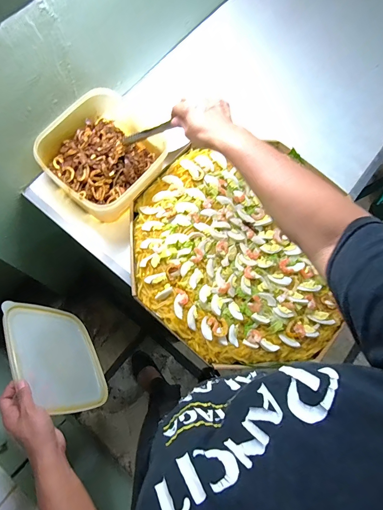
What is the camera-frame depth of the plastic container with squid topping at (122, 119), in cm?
62.0
